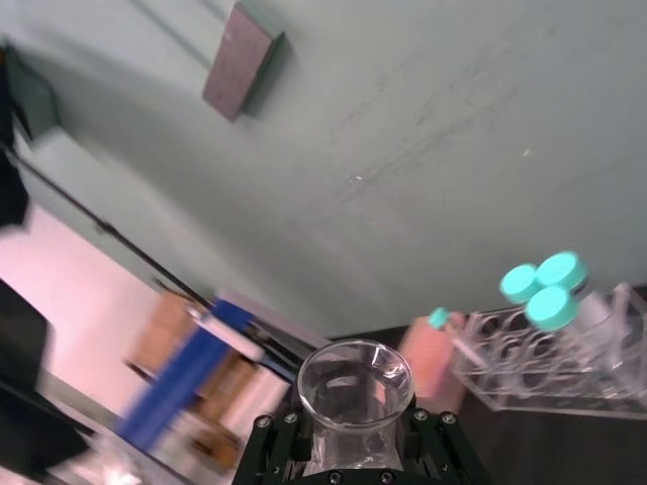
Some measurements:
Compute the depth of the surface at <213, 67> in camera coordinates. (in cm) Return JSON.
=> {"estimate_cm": 87.1}
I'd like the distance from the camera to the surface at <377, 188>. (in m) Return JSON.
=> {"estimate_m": 0.882}
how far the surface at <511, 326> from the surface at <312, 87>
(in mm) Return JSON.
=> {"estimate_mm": 568}
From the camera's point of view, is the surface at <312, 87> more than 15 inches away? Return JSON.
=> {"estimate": true}
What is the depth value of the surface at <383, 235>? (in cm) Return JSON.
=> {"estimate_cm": 98.2}
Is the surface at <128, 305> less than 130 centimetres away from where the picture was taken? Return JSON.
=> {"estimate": false}
